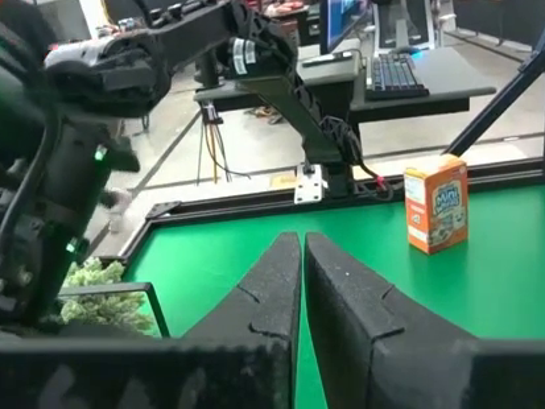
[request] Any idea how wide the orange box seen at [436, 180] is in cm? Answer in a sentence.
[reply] I'd say 8.1 cm.
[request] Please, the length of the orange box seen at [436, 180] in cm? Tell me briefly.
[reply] Roughly 12.9 cm at its longest.
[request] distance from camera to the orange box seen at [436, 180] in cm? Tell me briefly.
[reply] Roughly 56.3 cm.
